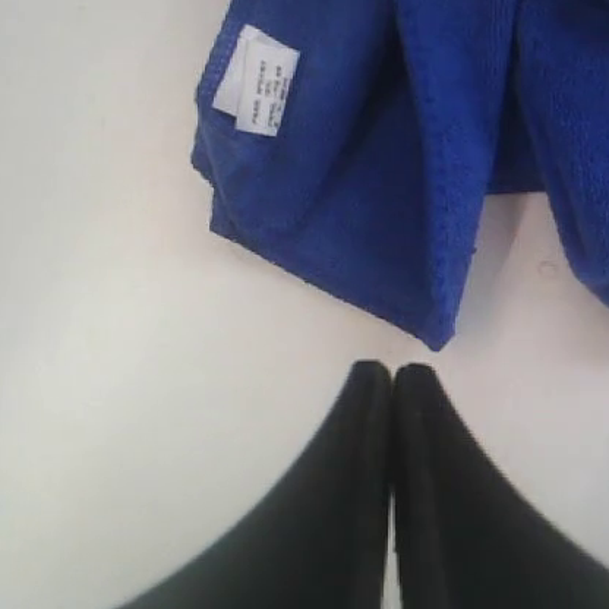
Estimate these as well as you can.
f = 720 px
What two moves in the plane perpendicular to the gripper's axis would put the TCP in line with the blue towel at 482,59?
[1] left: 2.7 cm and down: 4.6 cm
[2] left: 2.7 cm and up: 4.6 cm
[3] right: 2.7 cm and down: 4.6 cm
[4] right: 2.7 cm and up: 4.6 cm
4

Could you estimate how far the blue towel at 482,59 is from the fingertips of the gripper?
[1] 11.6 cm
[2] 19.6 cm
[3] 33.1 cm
1

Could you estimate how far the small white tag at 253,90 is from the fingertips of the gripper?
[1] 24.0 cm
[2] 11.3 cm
2

